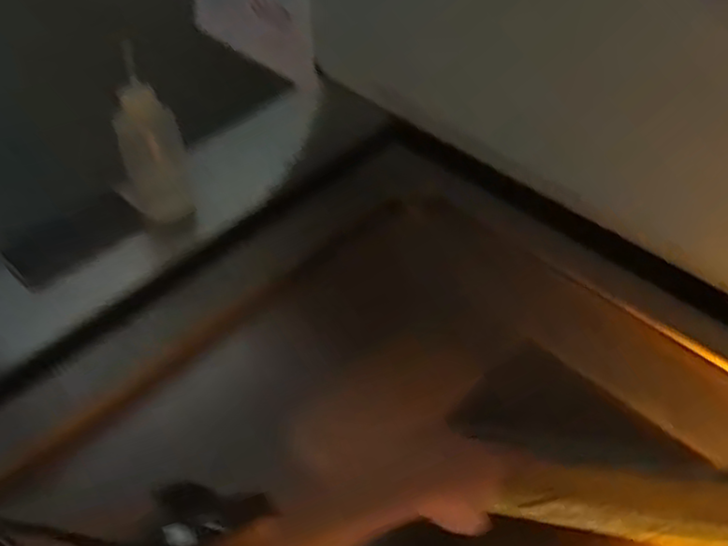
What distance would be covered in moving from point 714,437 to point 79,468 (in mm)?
745

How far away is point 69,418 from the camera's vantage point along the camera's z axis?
759 millimetres

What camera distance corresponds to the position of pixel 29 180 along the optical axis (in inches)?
32.58

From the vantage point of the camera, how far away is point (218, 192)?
1.02 metres

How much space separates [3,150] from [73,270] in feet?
0.52

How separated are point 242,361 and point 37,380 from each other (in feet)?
0.71

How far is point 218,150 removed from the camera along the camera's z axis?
1.03 meters

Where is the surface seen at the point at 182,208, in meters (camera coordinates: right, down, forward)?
(-0.247, -0.089, 1.006)

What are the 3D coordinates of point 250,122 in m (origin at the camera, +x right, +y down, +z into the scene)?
(-0.154, -0.205, 1.000)

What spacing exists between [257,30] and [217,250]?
0.26 metres

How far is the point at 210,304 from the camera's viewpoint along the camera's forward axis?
869mm

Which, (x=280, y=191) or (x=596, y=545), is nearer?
(x=596, y=545)

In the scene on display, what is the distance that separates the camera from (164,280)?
2.803 ft

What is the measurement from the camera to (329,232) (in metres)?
0.95

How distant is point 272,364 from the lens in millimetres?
867

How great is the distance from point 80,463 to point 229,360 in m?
0.19

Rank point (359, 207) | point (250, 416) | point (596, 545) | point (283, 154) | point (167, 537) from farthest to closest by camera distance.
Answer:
1. point (283, 154)
2. point (359, 207)
3. point (250, 416)
4. point (596, 545)
5. point (167, 537)

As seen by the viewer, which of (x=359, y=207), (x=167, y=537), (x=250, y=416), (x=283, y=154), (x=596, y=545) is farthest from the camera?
(x=283, y=154)

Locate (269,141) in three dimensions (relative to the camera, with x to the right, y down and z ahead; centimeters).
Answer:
(-13.3, -18.6, 104.1)

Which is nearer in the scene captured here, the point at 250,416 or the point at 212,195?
the point at 250,416

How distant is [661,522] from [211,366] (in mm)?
487

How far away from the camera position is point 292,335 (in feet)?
2.93

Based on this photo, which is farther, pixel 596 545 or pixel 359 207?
pixel 359 207
